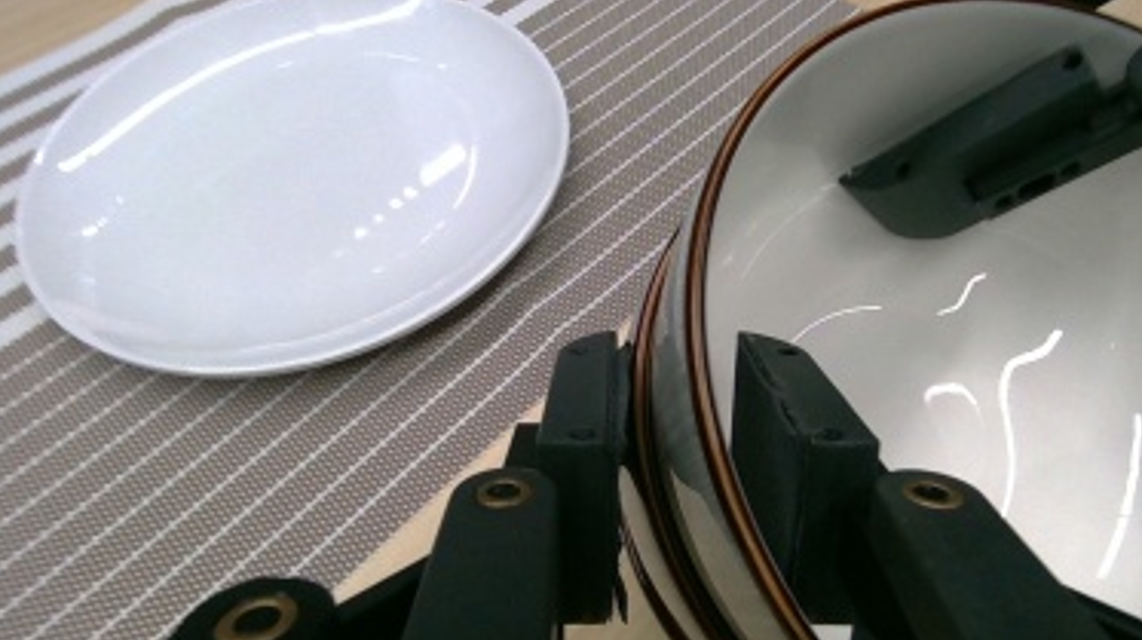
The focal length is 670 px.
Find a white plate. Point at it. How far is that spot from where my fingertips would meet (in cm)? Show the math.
Where the fingertips would meet: at (681, 396), depth ≈ 11.2 cm
White plate: at (289, 182), depth ≈ 25.6 cm
Forward = object depth - fingertip depth = 25.6 - 11.2 = 14.4 cm
Right of the fingertips ≈ -13.8 cm
Down from the fingertips ≈ -7.4 cm
Total distance = √(forward² + right² + down²) = √(14.4² + (-13.8)² + (-7.4)²) = 21.3 cm
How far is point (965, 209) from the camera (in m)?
0.108
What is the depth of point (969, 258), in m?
0.144
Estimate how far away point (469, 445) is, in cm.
20.6
